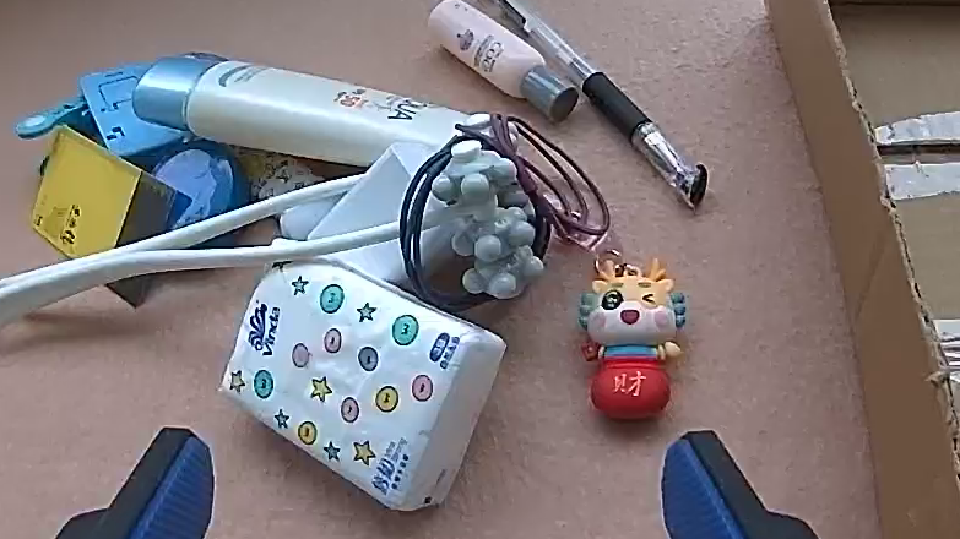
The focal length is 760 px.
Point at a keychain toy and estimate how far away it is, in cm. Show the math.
Pixel: (630, 311)
Endpoints: (586, 338), (673, 338)
Span in the image = 673 - 586 = 87 px
Real span ~ 2.6 cm
Distance = focal length * real span / span in the image = 760 * 2.6 / 87 = 22.7 cm
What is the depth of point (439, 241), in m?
0.212
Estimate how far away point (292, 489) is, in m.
0.227
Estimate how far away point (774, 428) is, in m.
0.201
